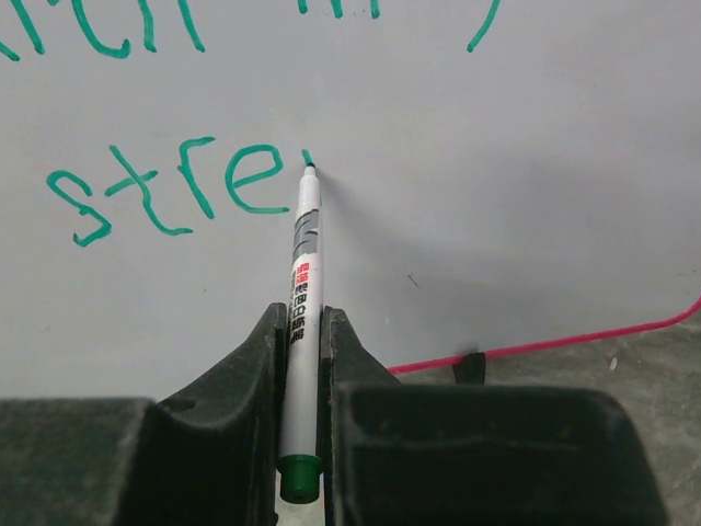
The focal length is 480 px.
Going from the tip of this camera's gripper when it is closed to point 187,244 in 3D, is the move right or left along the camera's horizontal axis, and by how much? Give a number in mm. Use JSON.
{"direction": "left", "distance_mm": 62}

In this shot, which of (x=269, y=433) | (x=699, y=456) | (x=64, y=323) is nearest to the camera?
(x=269, y=433)

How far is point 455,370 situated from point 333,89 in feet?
0.665

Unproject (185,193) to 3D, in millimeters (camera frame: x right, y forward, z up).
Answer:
(-69, 197, 29)

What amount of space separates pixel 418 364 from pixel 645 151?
160mm

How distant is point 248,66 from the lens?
0.560 ft

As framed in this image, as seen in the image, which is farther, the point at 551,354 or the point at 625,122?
the point at 551,354

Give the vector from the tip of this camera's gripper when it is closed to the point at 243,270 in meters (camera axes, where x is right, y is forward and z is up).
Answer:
(-0.039, 0.076, 0.015)

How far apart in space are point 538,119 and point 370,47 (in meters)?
0.079

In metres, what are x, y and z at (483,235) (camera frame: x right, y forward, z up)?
(0.065, 0.235, 0.014)

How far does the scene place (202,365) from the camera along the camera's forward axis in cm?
25.8

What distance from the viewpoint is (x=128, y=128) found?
0.581ft

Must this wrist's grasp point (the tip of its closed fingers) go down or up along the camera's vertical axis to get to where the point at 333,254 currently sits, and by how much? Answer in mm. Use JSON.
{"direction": "up", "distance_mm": 22}

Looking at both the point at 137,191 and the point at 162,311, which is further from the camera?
the point at 162,311

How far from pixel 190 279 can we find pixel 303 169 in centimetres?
7.8

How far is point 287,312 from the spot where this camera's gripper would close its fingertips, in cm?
1.0

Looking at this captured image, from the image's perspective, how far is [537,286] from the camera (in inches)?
10.37

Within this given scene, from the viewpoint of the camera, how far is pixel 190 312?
235mm

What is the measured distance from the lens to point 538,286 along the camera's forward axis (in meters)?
0.263

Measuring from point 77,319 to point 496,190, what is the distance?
210mm

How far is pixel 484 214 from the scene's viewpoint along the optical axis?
0.228 m

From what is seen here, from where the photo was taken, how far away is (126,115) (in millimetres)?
174

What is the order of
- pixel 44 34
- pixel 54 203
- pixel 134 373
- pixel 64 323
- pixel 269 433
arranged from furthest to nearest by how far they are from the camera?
pixel 134 373 > pixel 64 323 > pixel 54 203 > pixel 44 34 > pixel 269 433

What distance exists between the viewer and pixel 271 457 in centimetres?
9.3

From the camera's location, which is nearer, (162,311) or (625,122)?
(625,122)

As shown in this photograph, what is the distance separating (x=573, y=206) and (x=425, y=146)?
86mm

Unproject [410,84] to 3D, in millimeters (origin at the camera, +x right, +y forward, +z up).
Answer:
(23, 184, 69)
